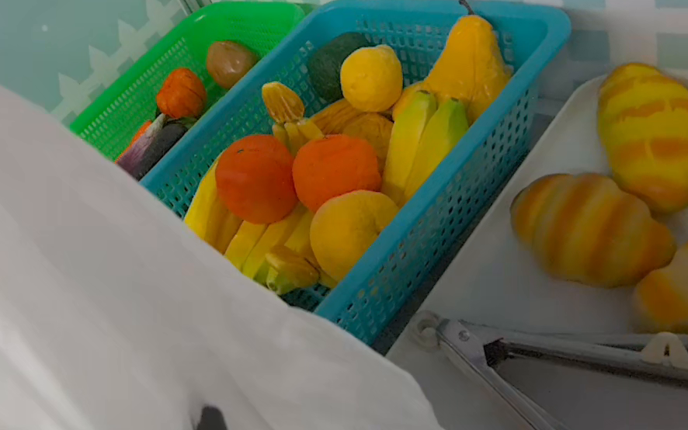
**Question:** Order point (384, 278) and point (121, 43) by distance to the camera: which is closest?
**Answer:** point (384, 278)

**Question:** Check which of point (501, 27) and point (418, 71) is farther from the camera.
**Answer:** point (418, 71)

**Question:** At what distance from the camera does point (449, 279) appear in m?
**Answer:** 0.429 metres

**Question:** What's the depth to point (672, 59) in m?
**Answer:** 0.465 metres

